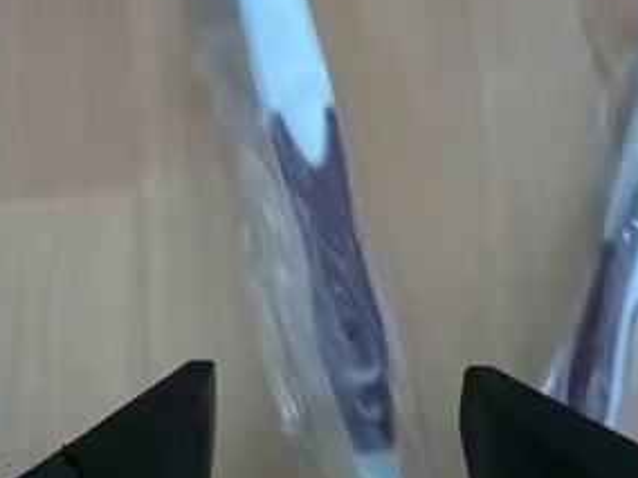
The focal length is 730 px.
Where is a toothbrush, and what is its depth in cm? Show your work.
Position in the image: (290, 79)
Opposite edges: (311, 281), (367, 268)
Span in the image = sqrt((367 - 311)^2 + (281 - 268)^2) = 57 px
Real span ≈ 1.1 cm
Distance from the camera = focal length * real span / span in the image = 730 * 1.1 / 57 = 14.1 cm
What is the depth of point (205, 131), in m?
0.147
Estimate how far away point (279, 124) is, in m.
0.141
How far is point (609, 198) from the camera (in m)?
0.142
